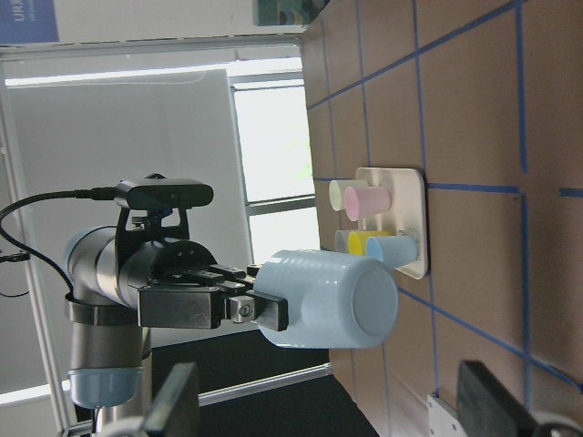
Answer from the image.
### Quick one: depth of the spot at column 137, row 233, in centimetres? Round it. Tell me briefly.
From where the picture was taken, the spot at column 137, row 233 is about 36cm away.

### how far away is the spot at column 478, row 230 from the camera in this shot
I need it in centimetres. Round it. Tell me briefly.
The spot at column 478, row 230 sits 66cm from the camera.

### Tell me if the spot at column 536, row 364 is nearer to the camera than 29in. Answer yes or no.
Yes.

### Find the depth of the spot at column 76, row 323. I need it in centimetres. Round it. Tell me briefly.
The spot at column 76, row 323 sits 43cm from the camera.

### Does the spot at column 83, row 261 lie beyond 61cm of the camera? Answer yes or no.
No.

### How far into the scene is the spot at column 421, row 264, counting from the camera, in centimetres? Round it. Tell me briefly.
From where the picture was taken, the spot at column 421, row 264 is about 84cm away.

